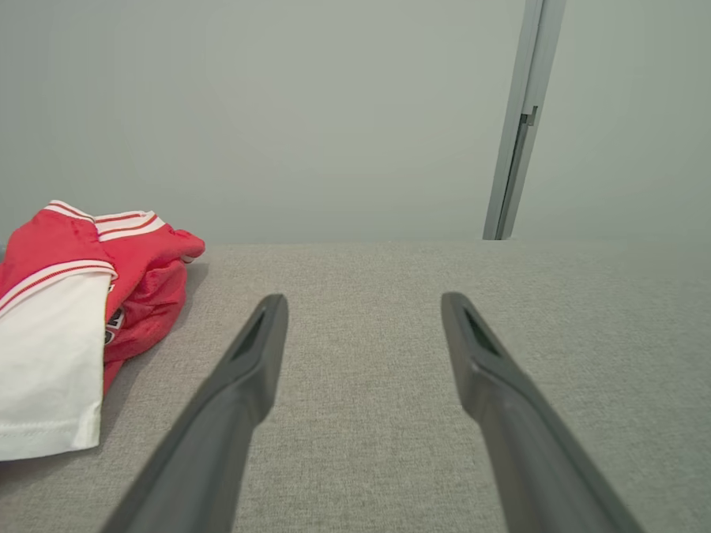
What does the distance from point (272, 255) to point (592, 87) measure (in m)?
0.64

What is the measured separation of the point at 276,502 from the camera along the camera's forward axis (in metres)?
0.20

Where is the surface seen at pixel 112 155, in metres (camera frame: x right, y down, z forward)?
(-0.420, -0.193, 0.683)

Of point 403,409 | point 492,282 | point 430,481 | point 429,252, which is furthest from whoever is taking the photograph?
point 429,252

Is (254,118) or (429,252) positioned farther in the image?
(254,118)

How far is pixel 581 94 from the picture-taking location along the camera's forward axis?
0.67 m

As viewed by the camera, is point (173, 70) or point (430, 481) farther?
point (173, 70)

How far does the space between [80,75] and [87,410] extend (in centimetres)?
61.7

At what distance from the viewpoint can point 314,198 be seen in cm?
74.1

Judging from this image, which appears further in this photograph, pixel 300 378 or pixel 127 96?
pixel 127 96

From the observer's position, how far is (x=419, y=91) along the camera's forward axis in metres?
0.65

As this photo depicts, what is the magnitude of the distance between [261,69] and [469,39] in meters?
0.34

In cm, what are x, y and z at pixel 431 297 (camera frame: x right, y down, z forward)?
(6.9, 2.8, 35.8)

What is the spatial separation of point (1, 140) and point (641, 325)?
94.5 cm

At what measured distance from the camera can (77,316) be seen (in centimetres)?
23.9

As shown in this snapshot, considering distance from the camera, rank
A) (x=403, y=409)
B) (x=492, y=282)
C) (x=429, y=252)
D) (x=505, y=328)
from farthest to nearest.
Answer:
(x=429, y=252), (x=492, y=282), (x=505, y=328), (x=403, y=409)

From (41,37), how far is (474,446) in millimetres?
799

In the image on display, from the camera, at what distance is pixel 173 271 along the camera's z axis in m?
0.32

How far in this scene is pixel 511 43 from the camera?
61.8cm

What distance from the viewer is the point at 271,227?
76.6 centimetres

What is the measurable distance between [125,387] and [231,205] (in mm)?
514

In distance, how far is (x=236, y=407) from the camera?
0.251 feet

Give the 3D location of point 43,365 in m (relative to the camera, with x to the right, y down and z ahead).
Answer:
(-0.169, 0.054, 0.218)
